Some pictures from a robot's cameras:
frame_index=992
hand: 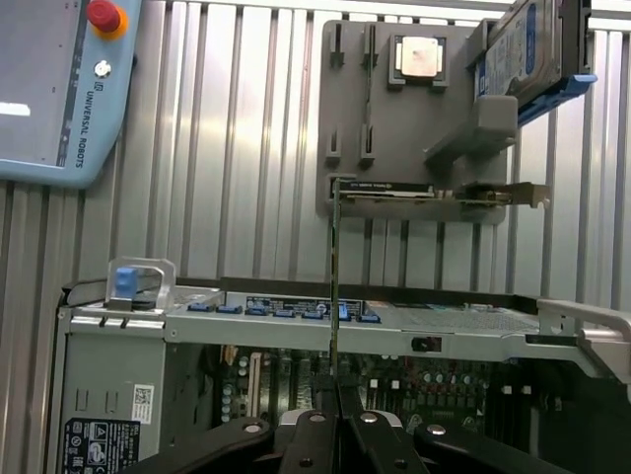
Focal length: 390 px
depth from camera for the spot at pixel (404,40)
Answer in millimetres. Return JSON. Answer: {"result_mm": 414}
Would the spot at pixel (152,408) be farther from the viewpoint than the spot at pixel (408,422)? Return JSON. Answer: {"result": false}
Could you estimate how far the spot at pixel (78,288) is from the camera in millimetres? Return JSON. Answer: {"result_mm": 265}
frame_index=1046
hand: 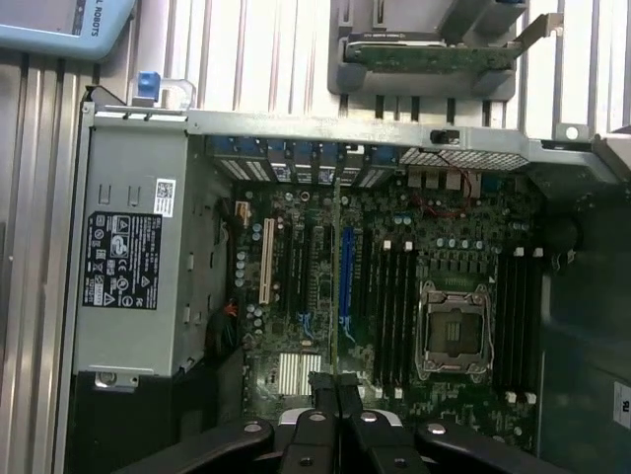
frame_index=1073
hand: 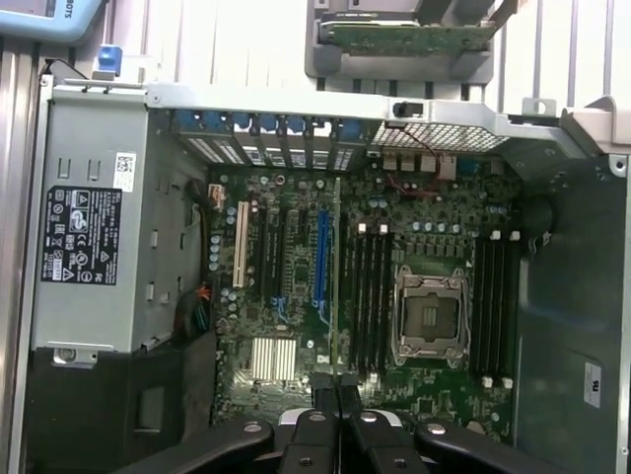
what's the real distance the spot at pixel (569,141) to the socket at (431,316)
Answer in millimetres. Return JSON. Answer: {"result_mm": 202}
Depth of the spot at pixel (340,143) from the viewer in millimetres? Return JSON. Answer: {"result_mm": 297}
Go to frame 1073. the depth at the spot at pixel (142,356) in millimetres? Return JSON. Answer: {"result_mm": 260}
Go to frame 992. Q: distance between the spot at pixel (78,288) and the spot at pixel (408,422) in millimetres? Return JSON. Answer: {"result_mm": 330}
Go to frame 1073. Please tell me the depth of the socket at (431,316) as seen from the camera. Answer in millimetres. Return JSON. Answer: {"result_mm": 396}
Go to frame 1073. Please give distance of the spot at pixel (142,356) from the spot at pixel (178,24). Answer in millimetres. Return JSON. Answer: {"result_mm": 360}
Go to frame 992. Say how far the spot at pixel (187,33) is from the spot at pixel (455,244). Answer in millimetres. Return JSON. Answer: {"result_mm": 379}
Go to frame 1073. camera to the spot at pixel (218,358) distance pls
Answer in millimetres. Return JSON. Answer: {"result_mm": 393}
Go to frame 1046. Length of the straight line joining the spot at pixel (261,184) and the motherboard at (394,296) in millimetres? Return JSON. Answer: {"result_mm": 181}
